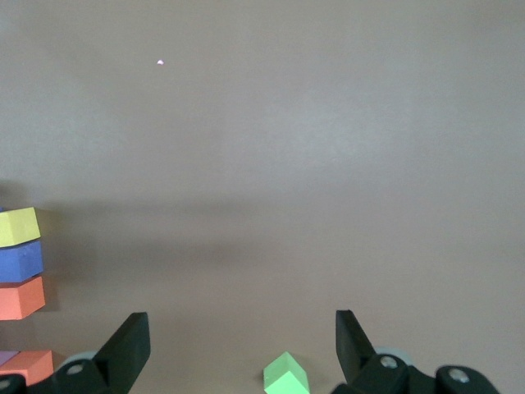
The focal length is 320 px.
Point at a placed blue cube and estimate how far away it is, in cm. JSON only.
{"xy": [20, 260], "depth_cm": 56.0}
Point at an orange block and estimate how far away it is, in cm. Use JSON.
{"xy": [20, 299], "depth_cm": 56.4}
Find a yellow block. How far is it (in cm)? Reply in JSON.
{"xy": [19, 226], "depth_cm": 55.8}
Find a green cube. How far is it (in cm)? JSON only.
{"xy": [285, 377], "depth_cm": 57.3}
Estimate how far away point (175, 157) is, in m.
0.59
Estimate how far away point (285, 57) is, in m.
0.56
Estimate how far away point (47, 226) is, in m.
0.61
